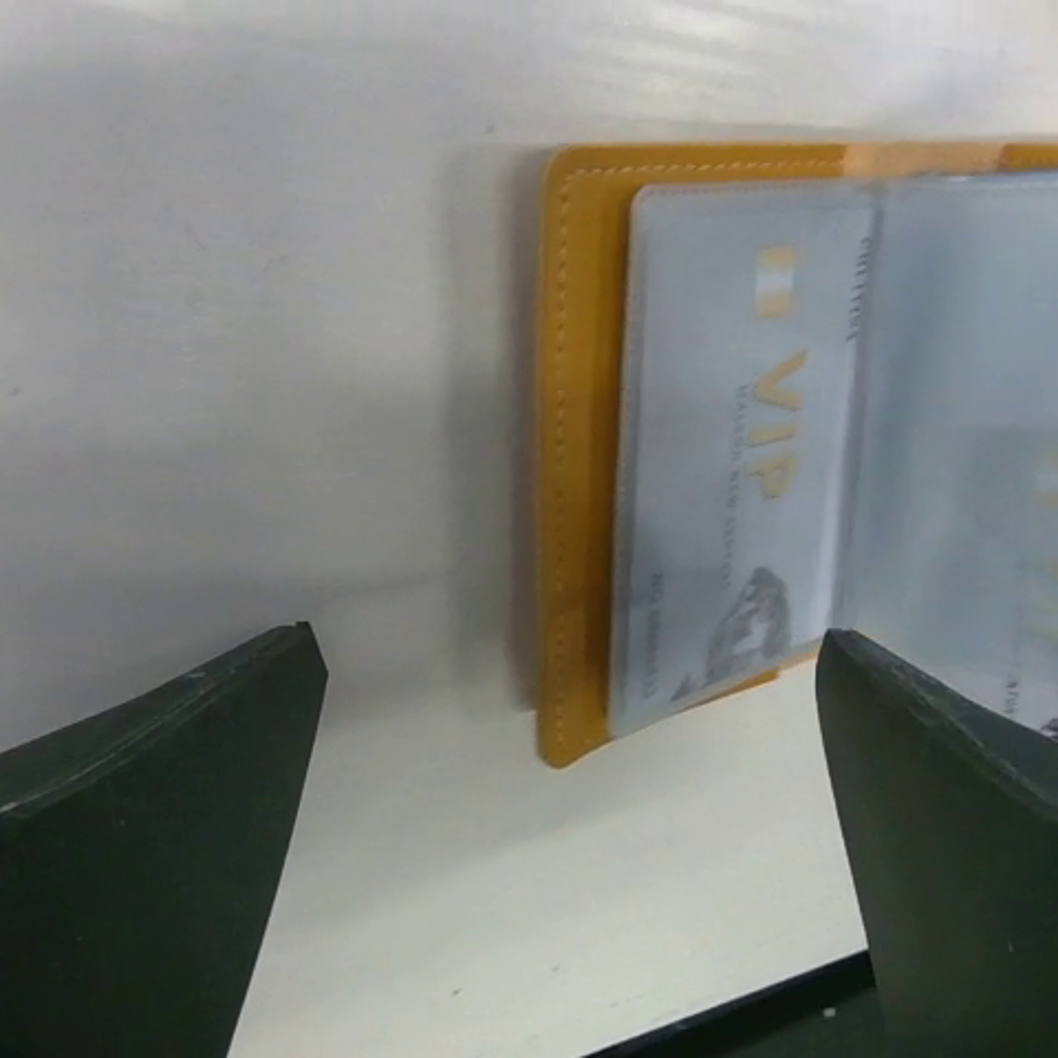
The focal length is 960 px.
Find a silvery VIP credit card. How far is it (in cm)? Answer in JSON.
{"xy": [743, 508], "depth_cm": 17.4}
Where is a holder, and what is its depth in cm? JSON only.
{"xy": [578, 441], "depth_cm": 15.1}
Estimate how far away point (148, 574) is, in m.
0.14
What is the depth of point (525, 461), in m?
0.16
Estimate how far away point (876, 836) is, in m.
0.12
